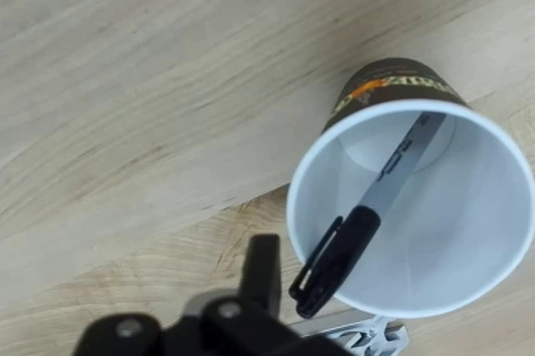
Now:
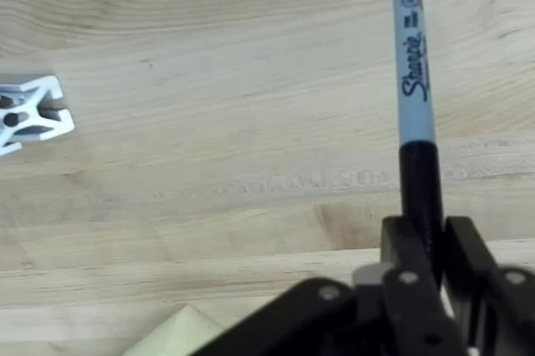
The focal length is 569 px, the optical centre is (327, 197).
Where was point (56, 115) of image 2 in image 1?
[396, 335]
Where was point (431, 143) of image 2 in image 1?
moved
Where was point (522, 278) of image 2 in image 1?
on the gripper
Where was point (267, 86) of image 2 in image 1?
out of view
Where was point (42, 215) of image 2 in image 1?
out of view
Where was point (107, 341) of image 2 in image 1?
out of view
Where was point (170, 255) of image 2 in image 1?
out of view
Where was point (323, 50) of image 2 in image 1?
out of view
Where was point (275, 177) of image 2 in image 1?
out of view
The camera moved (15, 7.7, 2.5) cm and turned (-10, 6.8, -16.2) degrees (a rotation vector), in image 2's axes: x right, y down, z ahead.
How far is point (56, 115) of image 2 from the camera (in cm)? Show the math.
In image 1: (396, 335)
Lens distortion: small
Corrected for the turn = (396, 335) rotated by (10, -6.8, 16.2) degrees = (302, 238)
Parallax in x = 302 - 56 = 246 px
Pixels from centre = 302 - 327 = -25 px
Depth = (focal length * move right - pixels from centre * move ahead) / parallax = (569 * 15 - (-25) * 2.5) / 246 = (8535 - (-62.5)) / 246 = 8597.5 / 246 = 34.9 cm
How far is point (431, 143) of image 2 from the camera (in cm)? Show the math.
In image 1: it moved, so can't triangulate
Depth ~ 17.9 cm
